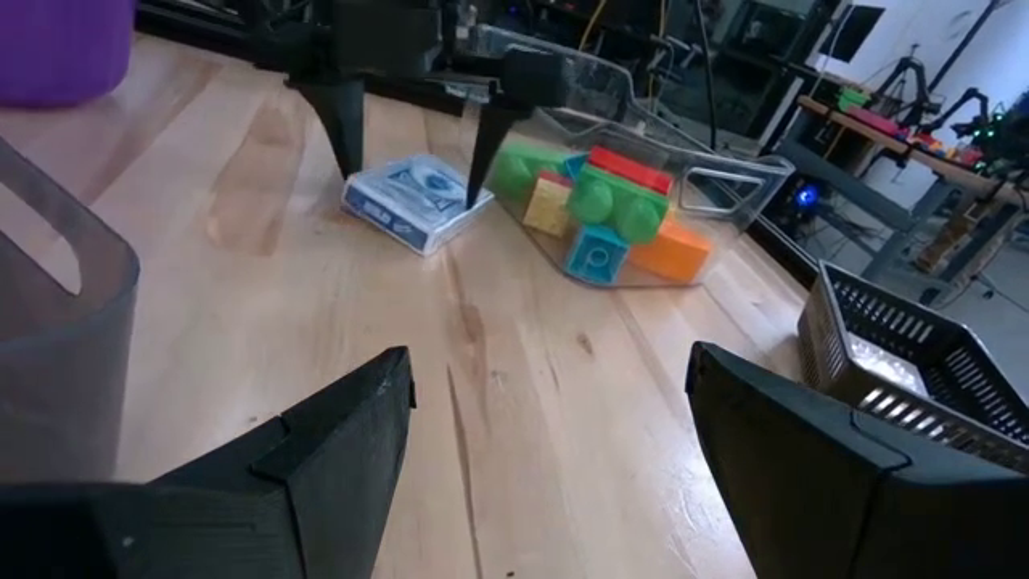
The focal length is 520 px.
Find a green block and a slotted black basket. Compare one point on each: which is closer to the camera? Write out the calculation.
Green block: at (608, 201), depth ~ 34.4 cm
Slotted black basket: at (976, 433), depth ~ 25.5 cm
Depths: 25.5 < 34.4
Closer to the camera: slotted black basket
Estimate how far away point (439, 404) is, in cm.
22.9
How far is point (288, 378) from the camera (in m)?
0.21
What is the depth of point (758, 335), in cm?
38.1
